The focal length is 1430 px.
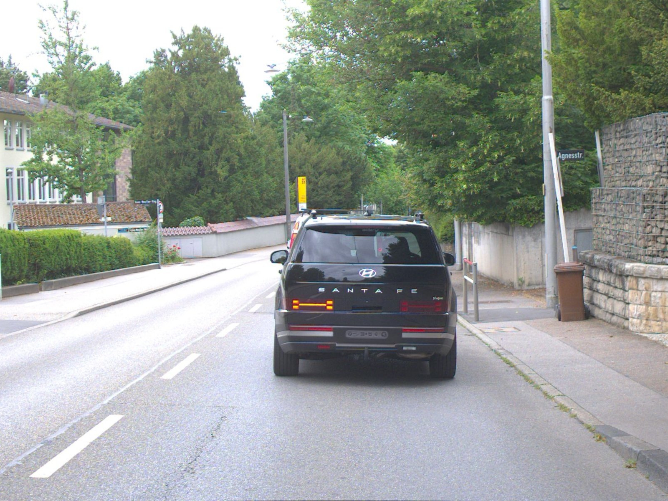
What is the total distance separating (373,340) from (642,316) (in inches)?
272

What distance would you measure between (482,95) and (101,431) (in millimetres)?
22899

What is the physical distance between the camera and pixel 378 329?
13.8 metres

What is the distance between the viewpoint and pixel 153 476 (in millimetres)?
8895

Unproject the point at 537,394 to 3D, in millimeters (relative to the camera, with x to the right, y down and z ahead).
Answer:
(1989, 1400, 13964)

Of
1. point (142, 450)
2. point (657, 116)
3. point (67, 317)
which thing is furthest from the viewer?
point (67, 317)

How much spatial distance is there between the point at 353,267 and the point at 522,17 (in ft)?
67.9

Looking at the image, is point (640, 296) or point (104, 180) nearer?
point (640, 296)

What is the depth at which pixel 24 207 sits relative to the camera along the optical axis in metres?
79.4

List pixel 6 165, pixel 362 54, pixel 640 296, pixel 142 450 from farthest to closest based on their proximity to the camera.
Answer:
pixel 6 165, pixel 362 54, pixel 640 296, pixel 142 450

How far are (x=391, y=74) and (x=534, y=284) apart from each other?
7652 millimetres

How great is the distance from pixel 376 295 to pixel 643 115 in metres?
8.80

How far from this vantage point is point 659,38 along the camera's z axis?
20081 mm

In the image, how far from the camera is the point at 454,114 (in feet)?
108

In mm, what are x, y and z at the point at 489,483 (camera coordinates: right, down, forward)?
(953, 1421, 8775)

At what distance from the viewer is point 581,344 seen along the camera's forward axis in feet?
61.6

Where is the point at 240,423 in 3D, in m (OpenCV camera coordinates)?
(-0.75, 1.37, 11.43)

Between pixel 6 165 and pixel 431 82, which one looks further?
pixel 6 165

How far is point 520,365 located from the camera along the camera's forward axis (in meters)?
16.7

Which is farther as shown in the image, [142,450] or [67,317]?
[67,317]

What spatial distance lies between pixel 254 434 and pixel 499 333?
36.6 ft

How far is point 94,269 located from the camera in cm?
4823

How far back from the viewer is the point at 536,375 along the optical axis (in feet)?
50.8
